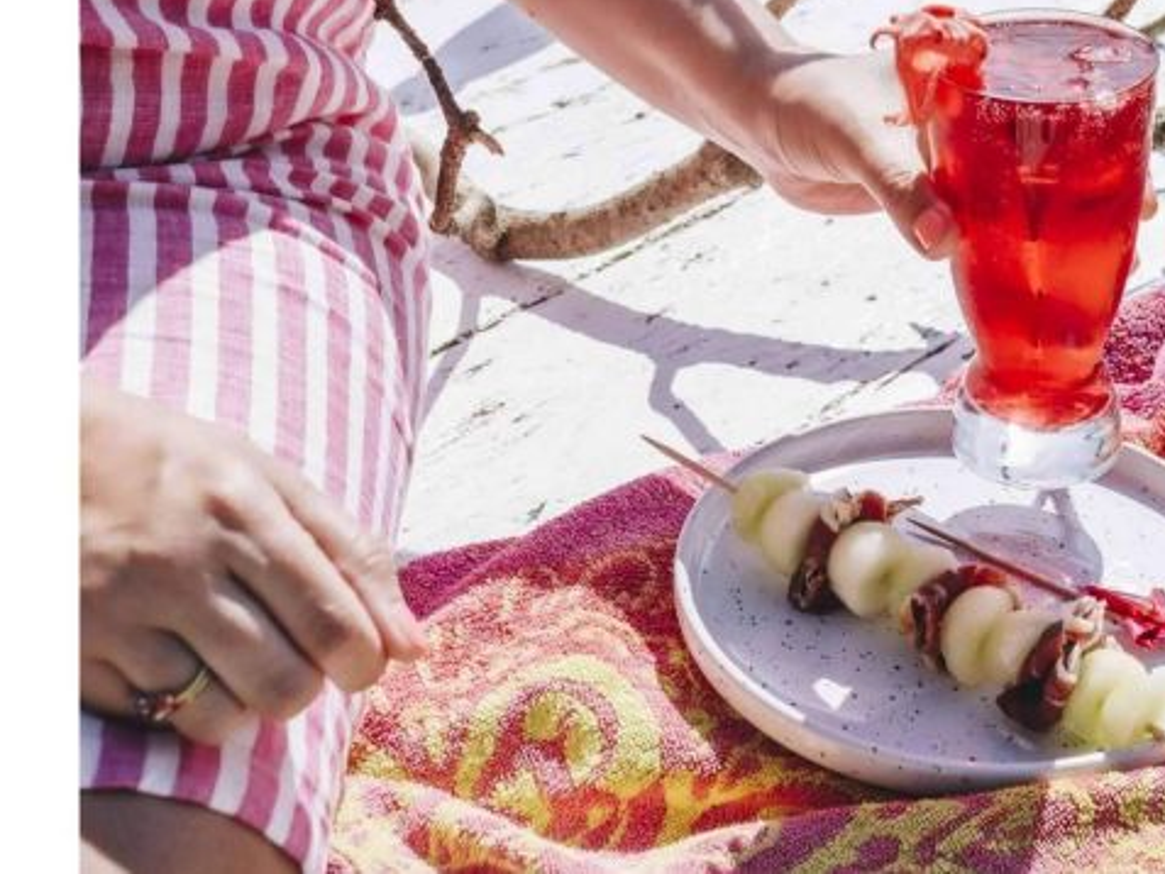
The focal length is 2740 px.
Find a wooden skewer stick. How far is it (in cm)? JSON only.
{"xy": [992, 560], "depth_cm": 94.6}
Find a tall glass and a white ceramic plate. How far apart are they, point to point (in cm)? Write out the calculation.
Tall glass: at (1044, 235), depth ≈ 88.9 cm
White ceramic plate: at (885, 679), depth ≈ 91.6 cm
Difference in the image plane ≈ 15.6 cm
Depth difference = 91.6 − 88.9 = 2.7 cm
Straight-line distance = √(difference in the image plane² + depth difference²) = √(15.6² + 2.7²) = 15.8 cm
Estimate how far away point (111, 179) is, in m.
0.859
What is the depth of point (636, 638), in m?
0.974
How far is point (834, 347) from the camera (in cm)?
125.7
